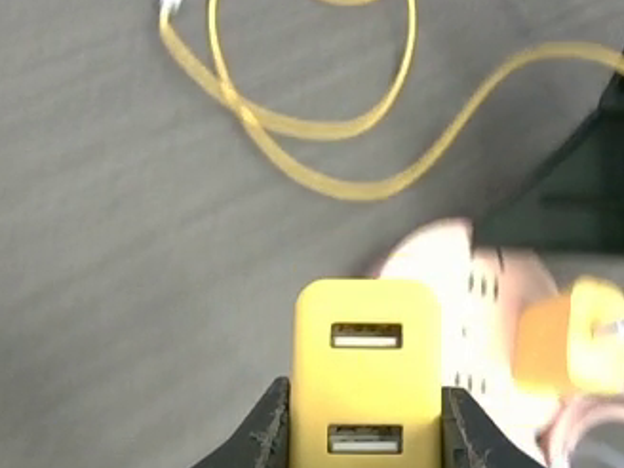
Question: Tell me the distance from the viewpoint to the spot at (252, 8). Measure in centimeters. No need to be exact. Number only.
Answer: 37

Question: I want to know how far the spot at (278, 103) is from the camera. Measure in centimeters. No need to be exact. Number only.
Answer: 36

Question: Does the spot at (581, 311) or the spot at (400, 316) sit farther from the camera?
Answer: spot at (581, 311)

Question: Tell me whether the spot at (467, 115) is closer to the camera than the spot at (18, 455). Yes or no?
Answer: No.

Question: Looking at this photo, what's the depth of the spot at (210, 50)? Measure in centimeters. No need to be exact. Number only.
Answer: 36

